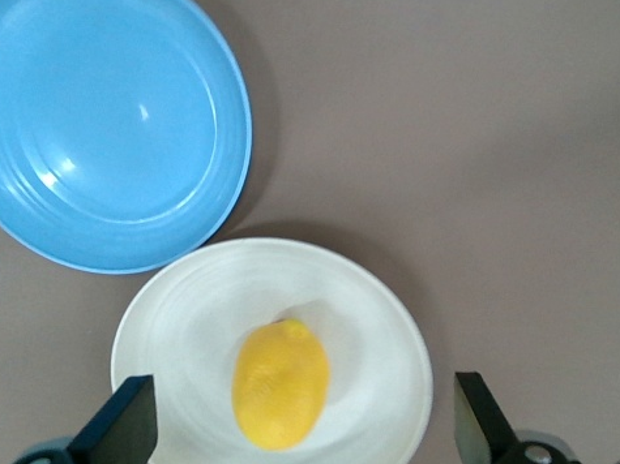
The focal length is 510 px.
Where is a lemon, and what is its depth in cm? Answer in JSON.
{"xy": [281, 373], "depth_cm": 30.2}
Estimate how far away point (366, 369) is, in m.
0.357
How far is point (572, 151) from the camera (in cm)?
32.5
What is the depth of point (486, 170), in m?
0.331
